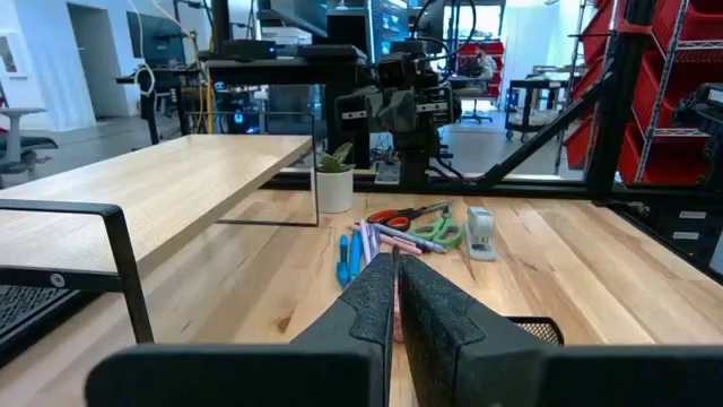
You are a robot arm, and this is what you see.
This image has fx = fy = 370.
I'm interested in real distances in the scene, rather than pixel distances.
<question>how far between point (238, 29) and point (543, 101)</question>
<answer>4.44 m.</answer>
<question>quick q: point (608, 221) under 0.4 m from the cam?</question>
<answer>Nope.</answer>
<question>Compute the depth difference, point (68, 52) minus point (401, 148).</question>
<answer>3.58 m.</answer>
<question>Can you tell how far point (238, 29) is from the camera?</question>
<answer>1.09 m.</answer>
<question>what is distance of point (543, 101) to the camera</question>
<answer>4.57 m.</answer>
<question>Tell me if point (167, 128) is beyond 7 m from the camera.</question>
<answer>Nope.</answer>
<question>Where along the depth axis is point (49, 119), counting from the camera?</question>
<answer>4.16 m.</answer>
